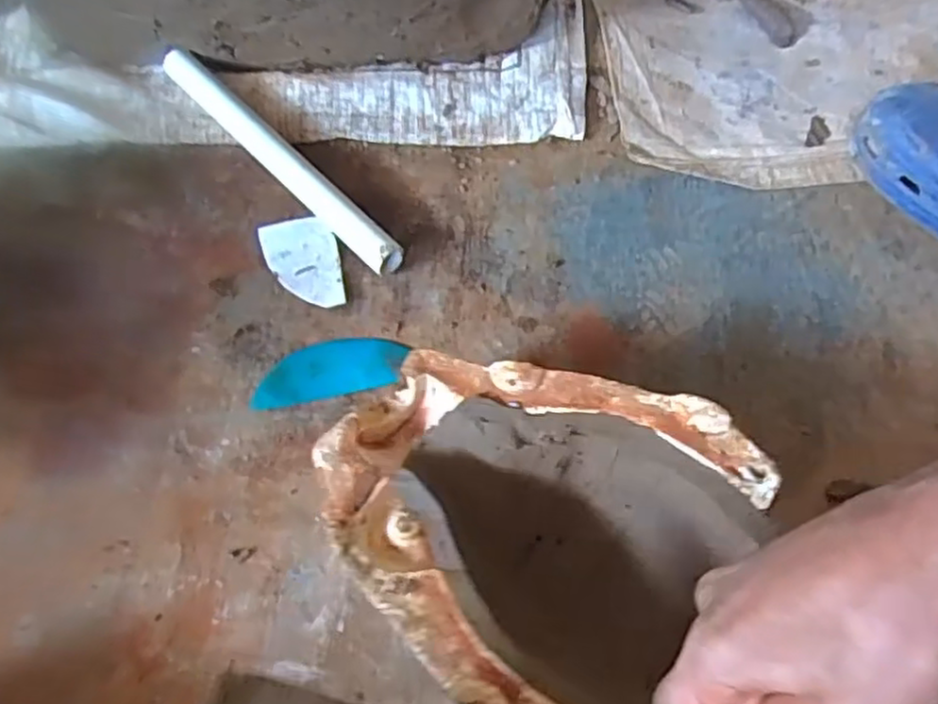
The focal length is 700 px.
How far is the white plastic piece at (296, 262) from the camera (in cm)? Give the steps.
Opposite edges: (303, 217), (324, 308)
Real size ≈ 6.9 cm
Size in the image = √((324 − 303)² + (308 − 217)²) = 93 px
Depth = focal length × real size / size in the image = 700 × 6.9 / 93 = 51.9 cm
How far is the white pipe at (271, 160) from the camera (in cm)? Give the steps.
Opposite edges: (169, 50), (396, 268)
Real size ≈ 24.4 cm
Size in the image = √((396 − 169)² + (268 − 50)²) = 315 px
Depth = focal length × real size / size in the image = 700 × 24.4 / 315 = 54.2 cm
